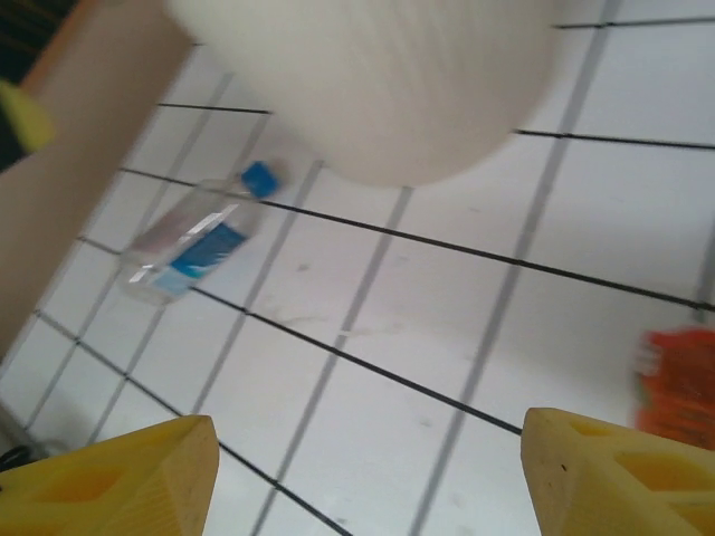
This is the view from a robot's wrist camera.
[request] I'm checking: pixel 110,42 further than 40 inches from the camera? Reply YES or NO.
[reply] NO
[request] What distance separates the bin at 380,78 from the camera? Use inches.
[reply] 9.4 inches
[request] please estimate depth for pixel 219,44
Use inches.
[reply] 9.2 inches
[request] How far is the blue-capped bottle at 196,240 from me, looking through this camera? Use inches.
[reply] 14.7 inches
